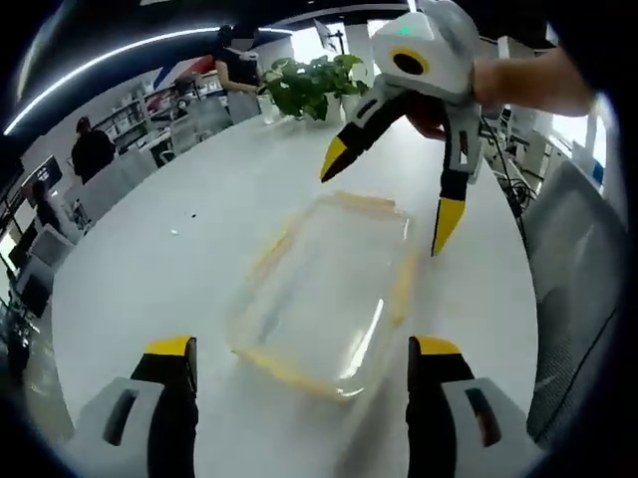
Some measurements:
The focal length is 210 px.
Let me check the distance from the spot at pixel (340,101) to the spot at pixel (370,270). Measure in millimetres. Leave out the unit.
=> 660
What's the range from the camera to the spot at pixel (370,270) in millimetres? Leave out the unit.
=> 234
Work out how far the white table at (179,269) is from the camera's viewpoint. Measure in millimetres. Leave out the unit.
=> 280
Could you figure out which of the spot at pixel (340,101) and the potted plant at (309,85) is farther away?
=> spot at pixel (340,101)
How far is the spot at pixel (360,216) from where the picture was taken in millimetres? Leave out the unit.
=> 300
Compared with the spot at pixel (261,161), is the spot at pixel (381,191) closer to the camera?
=> Yes
